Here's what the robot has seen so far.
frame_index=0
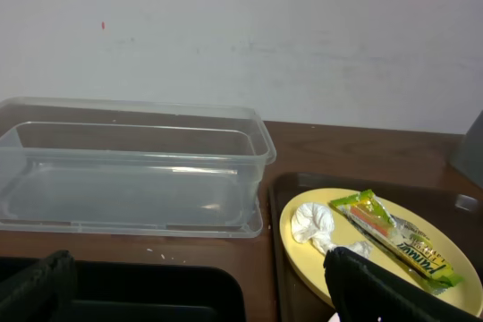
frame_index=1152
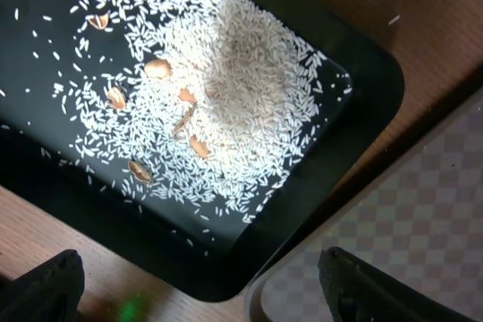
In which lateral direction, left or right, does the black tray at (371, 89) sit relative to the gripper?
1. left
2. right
2
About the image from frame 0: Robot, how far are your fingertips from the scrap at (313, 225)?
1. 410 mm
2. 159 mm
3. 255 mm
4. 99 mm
3
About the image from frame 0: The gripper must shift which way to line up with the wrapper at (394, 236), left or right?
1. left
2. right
2
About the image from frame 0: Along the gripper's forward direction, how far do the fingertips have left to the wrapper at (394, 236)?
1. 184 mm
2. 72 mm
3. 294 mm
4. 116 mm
1
